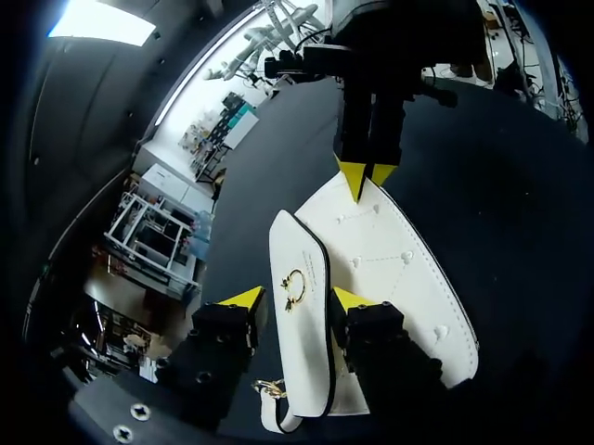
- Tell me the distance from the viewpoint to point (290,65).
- About 96 millimetres.
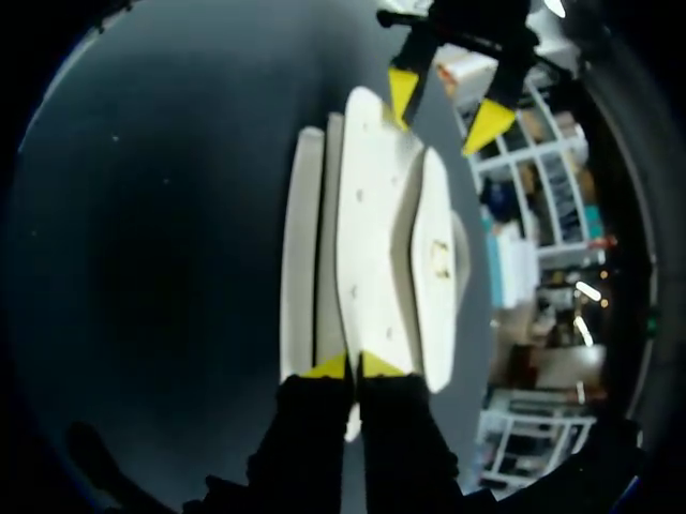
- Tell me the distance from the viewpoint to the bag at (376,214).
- About 122 millimetres.
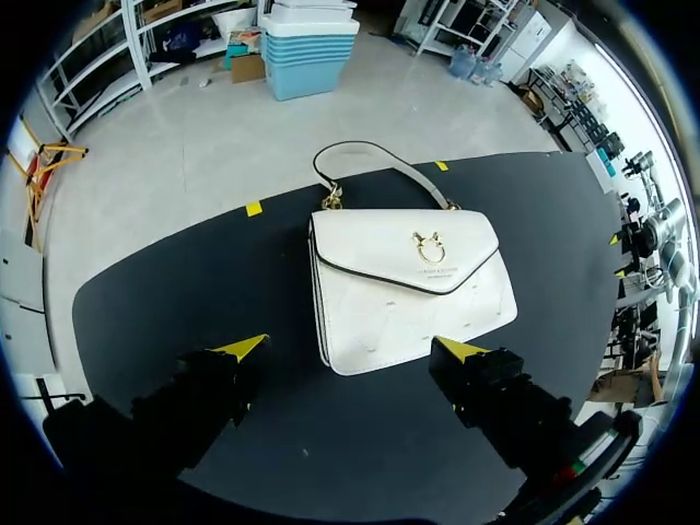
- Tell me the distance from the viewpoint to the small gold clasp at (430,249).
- About 195 millimetres.
